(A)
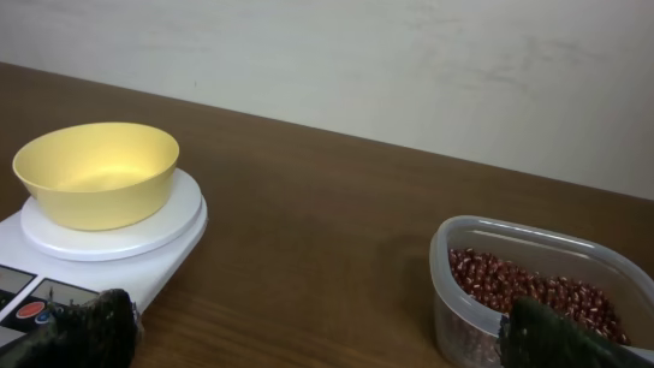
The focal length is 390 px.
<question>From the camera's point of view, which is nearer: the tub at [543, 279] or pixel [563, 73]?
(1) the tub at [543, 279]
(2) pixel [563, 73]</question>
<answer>(1)</answer>
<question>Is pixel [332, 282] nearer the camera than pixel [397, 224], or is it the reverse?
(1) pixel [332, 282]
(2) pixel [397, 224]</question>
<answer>(1)</answer>
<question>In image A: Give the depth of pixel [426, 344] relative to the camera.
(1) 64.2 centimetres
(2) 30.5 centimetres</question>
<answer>(2)</answer>
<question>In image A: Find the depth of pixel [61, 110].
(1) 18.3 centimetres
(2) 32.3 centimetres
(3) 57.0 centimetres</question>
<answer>(3)</answer>
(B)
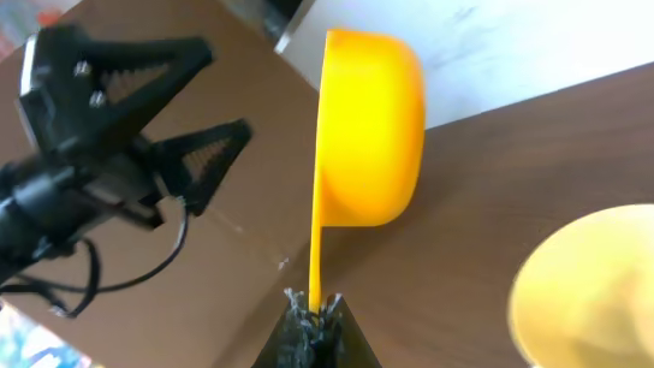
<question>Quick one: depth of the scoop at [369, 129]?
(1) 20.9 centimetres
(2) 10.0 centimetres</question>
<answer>(2)</answer>
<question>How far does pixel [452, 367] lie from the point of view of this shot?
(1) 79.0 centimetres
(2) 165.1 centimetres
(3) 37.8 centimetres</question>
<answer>(3)</answer>
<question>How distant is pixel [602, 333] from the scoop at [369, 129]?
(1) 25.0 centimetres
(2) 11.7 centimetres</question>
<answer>(1)</answer>
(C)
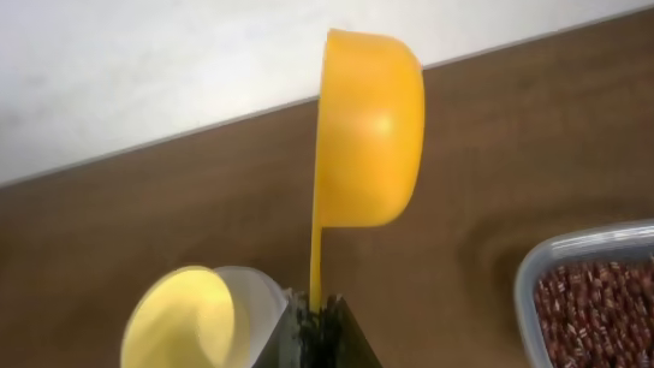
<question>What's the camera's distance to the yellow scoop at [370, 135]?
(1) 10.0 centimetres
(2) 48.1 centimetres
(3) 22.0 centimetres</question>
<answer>(1)</answer>
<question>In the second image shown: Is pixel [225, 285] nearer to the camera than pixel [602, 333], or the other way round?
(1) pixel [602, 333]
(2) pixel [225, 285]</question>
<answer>(1)</answer>
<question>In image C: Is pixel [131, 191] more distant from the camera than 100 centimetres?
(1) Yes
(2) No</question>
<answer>(2)</answer>
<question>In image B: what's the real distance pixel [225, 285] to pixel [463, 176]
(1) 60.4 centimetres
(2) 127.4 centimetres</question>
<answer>(1)</answer>
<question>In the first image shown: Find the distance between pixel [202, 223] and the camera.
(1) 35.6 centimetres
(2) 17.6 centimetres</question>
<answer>(1)</answer>
